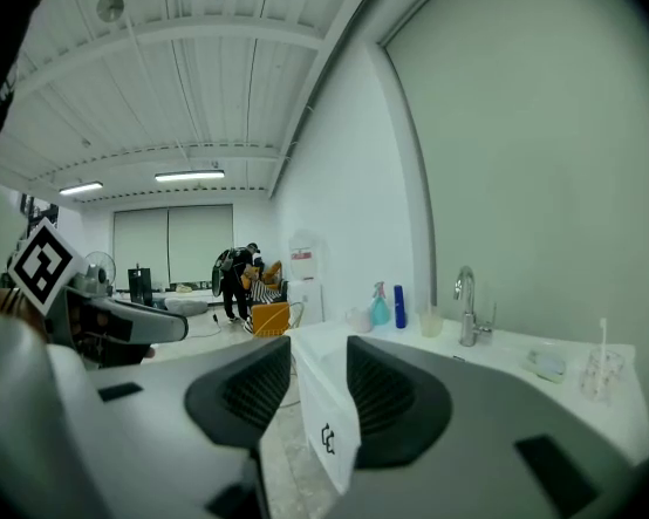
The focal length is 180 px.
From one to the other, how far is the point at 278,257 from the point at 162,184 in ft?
10.666

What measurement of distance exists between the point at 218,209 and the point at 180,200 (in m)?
0.997

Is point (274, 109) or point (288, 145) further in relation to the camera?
point (288, 145)

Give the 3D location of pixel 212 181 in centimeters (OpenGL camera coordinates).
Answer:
(-248.1, 172.5, -329.0)

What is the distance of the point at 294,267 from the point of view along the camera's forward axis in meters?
1.643

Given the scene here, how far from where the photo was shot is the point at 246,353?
0.076 meters

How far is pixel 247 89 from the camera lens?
4.294 feet

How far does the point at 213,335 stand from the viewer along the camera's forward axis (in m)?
2.213

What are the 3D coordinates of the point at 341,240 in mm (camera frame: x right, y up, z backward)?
(123, 134, -1262)

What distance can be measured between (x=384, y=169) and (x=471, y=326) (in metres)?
0.755

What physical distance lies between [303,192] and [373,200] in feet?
4.204

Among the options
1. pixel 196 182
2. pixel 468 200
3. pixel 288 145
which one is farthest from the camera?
pixel 196 182

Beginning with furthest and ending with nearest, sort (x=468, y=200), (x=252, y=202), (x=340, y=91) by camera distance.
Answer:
1. (x=252, y=202)
2. (x=340, y=91)
3. (x=468, y=200)

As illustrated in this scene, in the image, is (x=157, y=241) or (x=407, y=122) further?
(x=157, y=241)

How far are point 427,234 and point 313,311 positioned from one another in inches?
47.64

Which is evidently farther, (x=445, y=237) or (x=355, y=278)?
(x=355, y=278)

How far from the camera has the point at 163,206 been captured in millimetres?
3277

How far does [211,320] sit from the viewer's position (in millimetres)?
2790

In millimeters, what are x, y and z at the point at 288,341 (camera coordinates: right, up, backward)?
(-22, -51, -104)

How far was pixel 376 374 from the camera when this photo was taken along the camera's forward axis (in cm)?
7.8

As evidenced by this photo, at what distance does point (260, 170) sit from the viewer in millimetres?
3186

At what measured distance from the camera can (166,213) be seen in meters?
3.354

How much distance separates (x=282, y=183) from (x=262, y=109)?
59.70 inches
